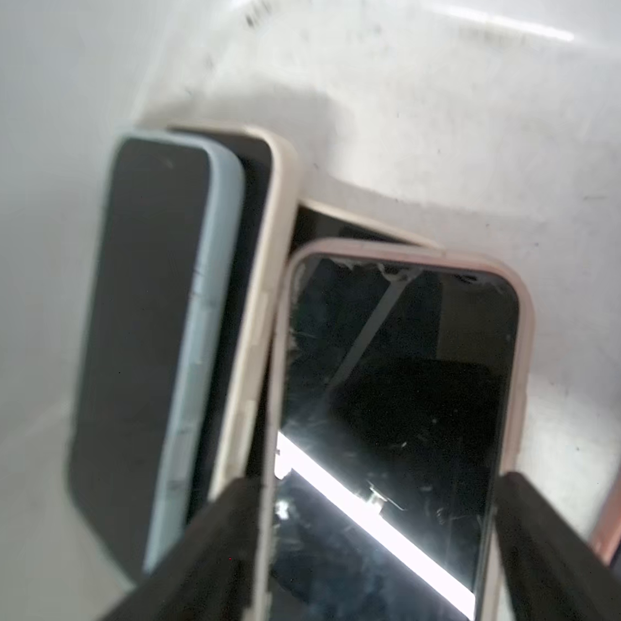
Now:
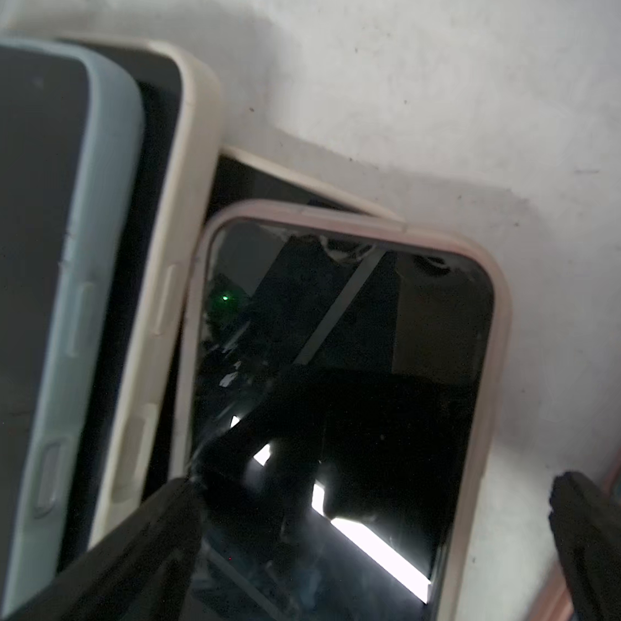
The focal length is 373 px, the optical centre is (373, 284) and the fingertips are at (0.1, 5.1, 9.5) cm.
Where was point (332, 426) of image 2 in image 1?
[390, 409]
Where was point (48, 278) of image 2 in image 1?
[180, 306]
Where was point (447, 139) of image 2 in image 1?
[474, 179]
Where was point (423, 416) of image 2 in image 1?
[467, 396]
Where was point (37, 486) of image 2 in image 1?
[172, 464]
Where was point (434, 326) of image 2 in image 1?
[470, 323]
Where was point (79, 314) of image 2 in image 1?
[204, 331]
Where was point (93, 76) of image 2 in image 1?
[214, 160]
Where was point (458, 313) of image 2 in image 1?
[490, 314]
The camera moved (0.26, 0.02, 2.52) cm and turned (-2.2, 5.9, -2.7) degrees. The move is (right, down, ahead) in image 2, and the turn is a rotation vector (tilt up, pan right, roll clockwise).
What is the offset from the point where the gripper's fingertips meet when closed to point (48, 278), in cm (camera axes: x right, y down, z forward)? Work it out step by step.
Same point in image 1: (180, 306)
Lens distortion: small
Without the rotation = (180, 306) rotated by (2.2, -5.9, 2.7) degrees = (128, 282)
Disparity in x = 128 - 48 = 80 px
Pixels from centre = 128 - 373 = -245 px
Depth = (focal length * move right - pixels from centre * move ahead) / disparity = (373 * 0.26 - (-245) * 2.52) / 80 = (96.98 - (-617.4)) / 80 = 714.38 / 80 = 8.9 cm
Right of the camera = (x - centre x) * depth / focal length = (48 - 373) * 8.9 / 373 = -7.8 cm
Down from the camera = (y - centre y) * depth / focal length = (278 - 284) * 8.9 / 373 = -0.1 cm
From the fingertips = (right, down, depth) - fingertips = (-7.8, -0.1, 8.9) - (0.1, 5.1, 9.5) = (-7.9, -5.2, -0.6) cm
If I closed now, would that point be between the fingertips? no
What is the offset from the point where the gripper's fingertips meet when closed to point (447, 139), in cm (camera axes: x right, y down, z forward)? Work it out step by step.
Same point in image 1: (474, 179)
Lens distortion: small
Without the rotation = (474, 179) rotated by (2.2, -5.9, 2.7) degrees = (440, 170)
Disparity in y = 170 - 139 = 31 px
Pixels from centre = 170 - 284 = -114 px
Depth = (focal length * move down - pixels from centre * move ahead) / disparity = (373 * 0.02 - (-114) * 2.52) / 31 = (7.46 - (-287.28)) / 31 = 294.74 / 31 = 9.5 cm
Right of the camera ≈ 1.9 cm
Down from the camera ≈ -3.4 cm
From the fingertips = (right, down, depth) - fingertips = (1.9, -3.4, 9.5) - (0.1, 5.1, 9.5) = (1.8, -8.5, 0.0) cm
If I closed now, would that point be between the fingertips? no
